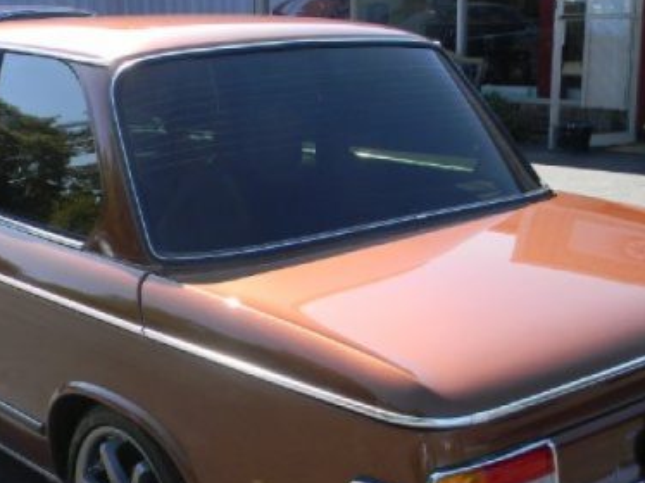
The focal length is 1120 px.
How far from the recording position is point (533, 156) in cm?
1188

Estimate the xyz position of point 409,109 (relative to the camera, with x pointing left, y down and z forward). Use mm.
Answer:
(-284, -428, 3683)

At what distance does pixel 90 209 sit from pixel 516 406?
56.7 inches

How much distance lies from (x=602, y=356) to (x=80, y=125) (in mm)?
1663

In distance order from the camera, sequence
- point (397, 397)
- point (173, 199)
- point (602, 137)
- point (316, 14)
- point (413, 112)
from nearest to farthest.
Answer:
1. point (397, 397)
2. point (173, 199)
3. point (413, 112)
4. point (602, 137)
5. point (316, 14)

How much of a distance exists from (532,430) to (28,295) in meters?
1.67

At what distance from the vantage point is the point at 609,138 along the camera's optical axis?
40.1ft

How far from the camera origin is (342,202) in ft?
10.8

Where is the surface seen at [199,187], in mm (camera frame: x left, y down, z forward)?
(344, -150, 3133)

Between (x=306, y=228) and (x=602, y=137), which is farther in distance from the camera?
(x=602, y=137)

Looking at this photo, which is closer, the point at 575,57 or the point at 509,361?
the point at 509,361

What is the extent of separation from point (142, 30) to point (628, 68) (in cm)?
959

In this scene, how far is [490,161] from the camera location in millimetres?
3801

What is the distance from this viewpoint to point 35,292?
334cm

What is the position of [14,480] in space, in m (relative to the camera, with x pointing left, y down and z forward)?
(1.20, 0.93, 4.31)

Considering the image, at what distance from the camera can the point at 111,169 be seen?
10.3 ft

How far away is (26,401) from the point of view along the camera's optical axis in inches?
137

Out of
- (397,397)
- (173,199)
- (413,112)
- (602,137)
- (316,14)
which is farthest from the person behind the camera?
(316,14)

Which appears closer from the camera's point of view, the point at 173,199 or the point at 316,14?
the point at 173,199

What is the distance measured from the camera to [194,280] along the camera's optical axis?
289cm

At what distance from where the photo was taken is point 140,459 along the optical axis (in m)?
3.15

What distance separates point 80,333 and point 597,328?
4.72 feet

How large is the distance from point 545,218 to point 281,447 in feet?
4.41
